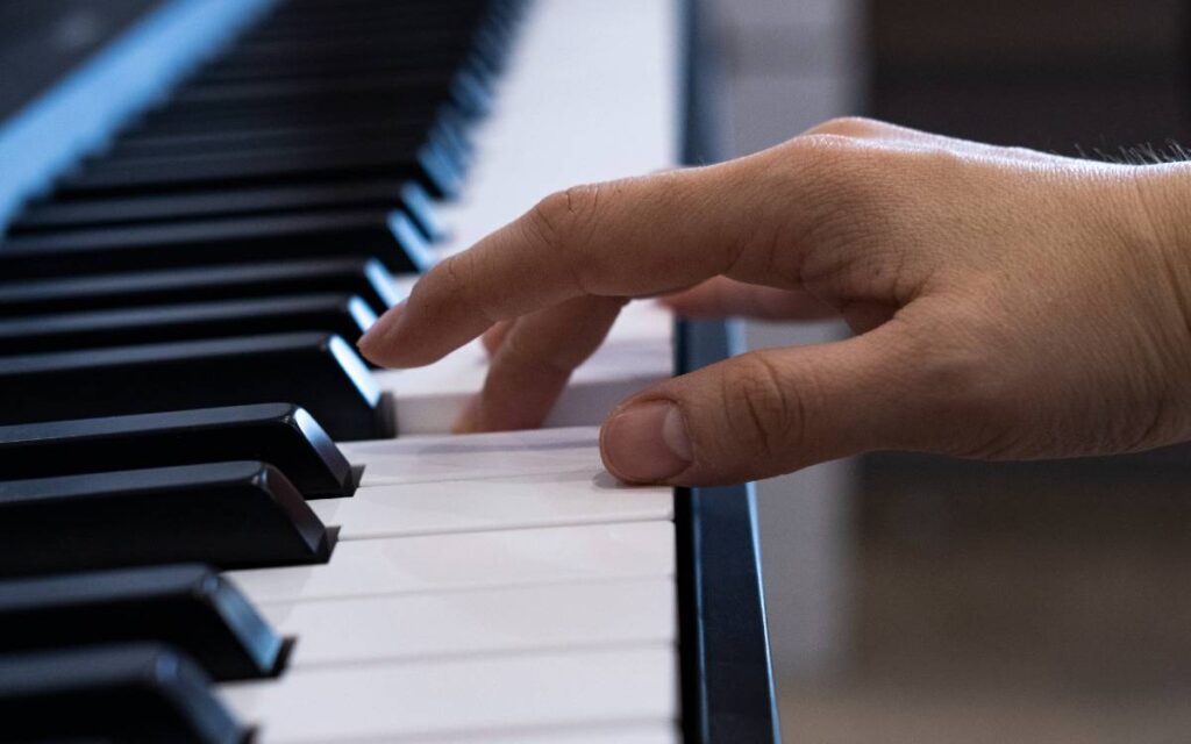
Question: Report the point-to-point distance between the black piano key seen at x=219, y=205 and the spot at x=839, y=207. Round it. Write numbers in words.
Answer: fifteen centimetres

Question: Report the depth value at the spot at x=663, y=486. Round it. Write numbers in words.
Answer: thirty centimetres

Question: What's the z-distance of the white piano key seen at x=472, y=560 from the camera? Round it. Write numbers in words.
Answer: twenty-eight centimetres

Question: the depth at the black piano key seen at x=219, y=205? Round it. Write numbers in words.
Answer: forty-two centimetres

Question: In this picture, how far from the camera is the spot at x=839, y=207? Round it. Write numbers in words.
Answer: thirty-one centimetres

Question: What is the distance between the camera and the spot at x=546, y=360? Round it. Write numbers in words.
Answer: thirty-four centimetres

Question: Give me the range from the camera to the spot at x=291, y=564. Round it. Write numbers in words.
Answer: twenty-eight centimetres

